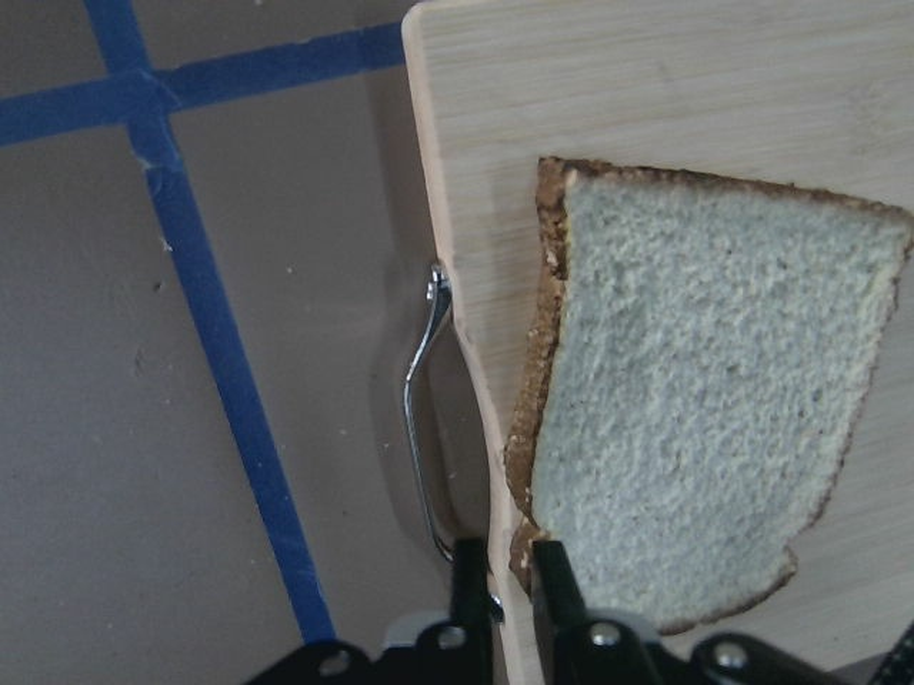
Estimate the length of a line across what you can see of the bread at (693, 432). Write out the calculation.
Actual span ≈ 13.2 cm
Endpoints: (665, 631), (729, 179)
Apparent span = √((729 − 665)² + (631 − 179)²) = 457 px
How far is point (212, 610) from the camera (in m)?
0.202
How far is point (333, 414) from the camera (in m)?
0.192
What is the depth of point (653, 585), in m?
0.193
